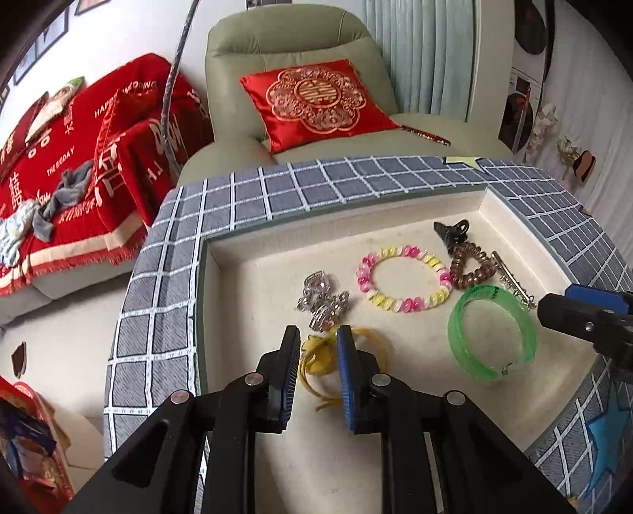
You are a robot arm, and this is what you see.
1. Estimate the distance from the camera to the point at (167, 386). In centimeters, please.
about 13.2 centimetres
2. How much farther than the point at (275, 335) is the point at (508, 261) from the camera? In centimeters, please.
about 3.1 centimetres
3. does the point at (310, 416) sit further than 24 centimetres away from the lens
no
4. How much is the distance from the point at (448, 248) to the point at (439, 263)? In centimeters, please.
about 1.7 centimetres
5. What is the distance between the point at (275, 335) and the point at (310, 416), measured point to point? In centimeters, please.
about 5.7 centimetres
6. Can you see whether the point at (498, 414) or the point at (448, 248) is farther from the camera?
the point at (448, 248)
